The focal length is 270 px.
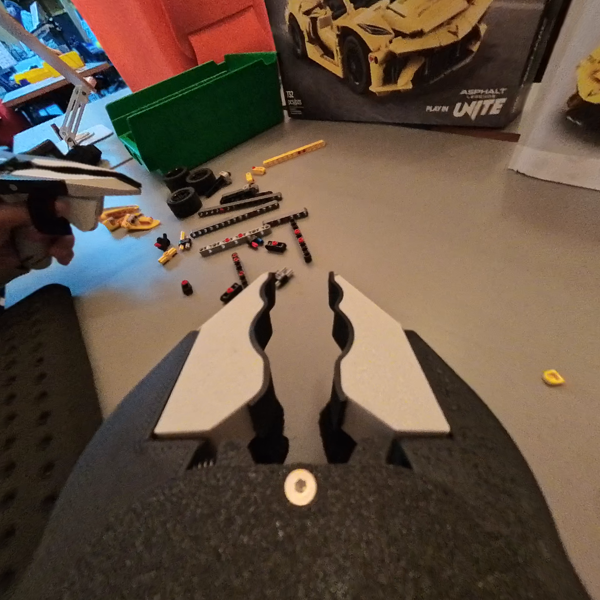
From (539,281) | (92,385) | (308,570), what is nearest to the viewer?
(308,570)

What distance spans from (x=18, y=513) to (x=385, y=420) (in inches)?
8.99

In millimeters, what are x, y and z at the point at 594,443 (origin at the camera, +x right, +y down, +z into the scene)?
(148, 72, 129)

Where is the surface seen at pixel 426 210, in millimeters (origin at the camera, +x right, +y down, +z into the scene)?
(131, -92, 272)

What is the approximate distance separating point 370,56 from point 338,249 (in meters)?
0.317

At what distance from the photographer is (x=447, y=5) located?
29.4 centimetres

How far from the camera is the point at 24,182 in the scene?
252 millimetres

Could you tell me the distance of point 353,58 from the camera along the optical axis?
0.392 metres

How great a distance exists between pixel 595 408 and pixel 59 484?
0.310 metres

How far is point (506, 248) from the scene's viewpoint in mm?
218

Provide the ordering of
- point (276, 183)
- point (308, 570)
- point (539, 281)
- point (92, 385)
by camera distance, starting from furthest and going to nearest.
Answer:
point (276, 183) → point (92, 385) → point (539, 281) → point (308, 570)

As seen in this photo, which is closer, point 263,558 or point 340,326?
point 263,558

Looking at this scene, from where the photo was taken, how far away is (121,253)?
363 mm

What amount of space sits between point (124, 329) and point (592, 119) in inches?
17.81

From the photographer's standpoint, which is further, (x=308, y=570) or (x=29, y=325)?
(x=29, y=325)

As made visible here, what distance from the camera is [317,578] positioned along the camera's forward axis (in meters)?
0.039

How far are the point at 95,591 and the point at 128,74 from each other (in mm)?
1056

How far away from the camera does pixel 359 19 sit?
357mm

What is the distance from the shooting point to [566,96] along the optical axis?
0.717ft

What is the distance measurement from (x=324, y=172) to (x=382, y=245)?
0.178 meters

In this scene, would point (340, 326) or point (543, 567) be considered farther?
point (340, 326)

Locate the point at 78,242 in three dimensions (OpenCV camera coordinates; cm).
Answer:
(-33.7, -8.8, 41.6)

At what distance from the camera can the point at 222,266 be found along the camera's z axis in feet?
0.967
